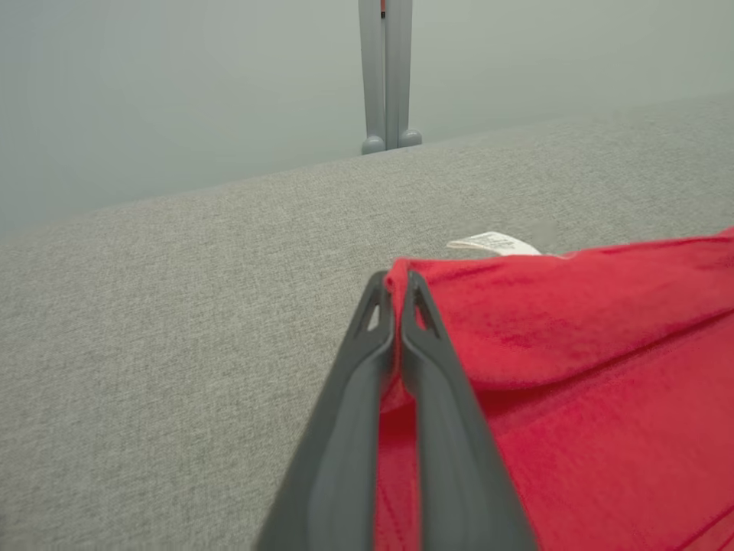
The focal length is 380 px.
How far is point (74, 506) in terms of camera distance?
0.136 m

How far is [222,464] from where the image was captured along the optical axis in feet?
0.470

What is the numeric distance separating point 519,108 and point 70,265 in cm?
69.9

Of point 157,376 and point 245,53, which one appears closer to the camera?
point 157,376

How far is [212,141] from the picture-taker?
21.47 inches

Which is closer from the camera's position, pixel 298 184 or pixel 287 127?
pixel 298 184

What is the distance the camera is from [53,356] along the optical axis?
18.3 centimetres

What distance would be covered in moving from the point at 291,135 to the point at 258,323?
18.09 inches

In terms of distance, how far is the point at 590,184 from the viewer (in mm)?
257

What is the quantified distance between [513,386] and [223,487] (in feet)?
0.371

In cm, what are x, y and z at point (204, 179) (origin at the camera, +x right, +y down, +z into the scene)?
(-25.1, -14.9, 58.0)

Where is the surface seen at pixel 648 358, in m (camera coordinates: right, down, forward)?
(0.122, 0.036, 0.155)

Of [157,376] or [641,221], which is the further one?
[641,221]

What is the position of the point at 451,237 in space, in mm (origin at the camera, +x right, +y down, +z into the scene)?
(51, -23, 222)

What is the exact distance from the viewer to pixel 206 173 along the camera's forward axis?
0.576 meters

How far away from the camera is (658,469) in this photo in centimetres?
12.9

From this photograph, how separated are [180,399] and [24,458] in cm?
6.2

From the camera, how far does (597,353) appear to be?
14.9cm

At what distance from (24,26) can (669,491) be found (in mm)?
663

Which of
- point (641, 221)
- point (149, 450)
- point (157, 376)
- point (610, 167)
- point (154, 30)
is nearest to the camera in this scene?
point (149, 450)

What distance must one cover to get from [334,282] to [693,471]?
0.170 meters

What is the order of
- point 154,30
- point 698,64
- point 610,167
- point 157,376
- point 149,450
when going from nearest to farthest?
point 149,450, point 157,376, point 610,167, point 154,30, point 698,64

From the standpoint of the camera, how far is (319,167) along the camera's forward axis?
12.71 inches
